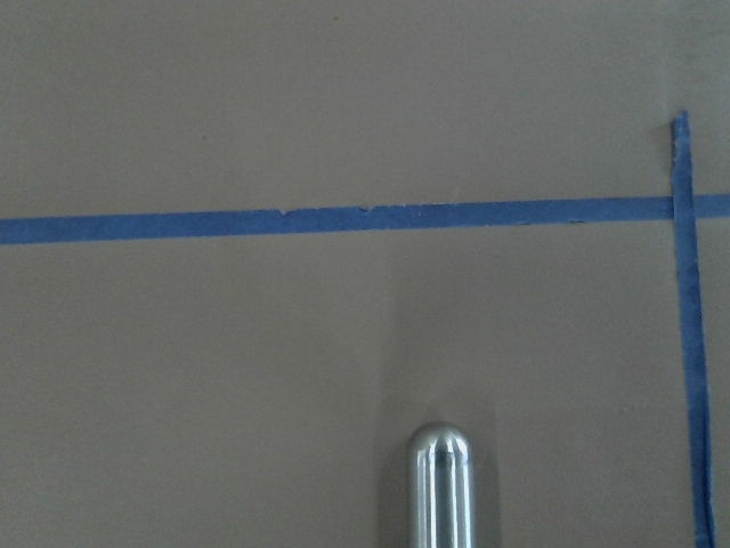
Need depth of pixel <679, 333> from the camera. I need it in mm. Estimated at 219 millimetres.
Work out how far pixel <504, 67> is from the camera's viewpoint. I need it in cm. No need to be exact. I'd say 22 centimetres.
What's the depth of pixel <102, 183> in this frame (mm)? I'd say 202 millimetres.
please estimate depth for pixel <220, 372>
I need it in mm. 203 millimetres or so.
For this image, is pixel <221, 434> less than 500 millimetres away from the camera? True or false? True.
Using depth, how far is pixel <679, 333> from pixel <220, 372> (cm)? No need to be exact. It's about 19 centimetres.
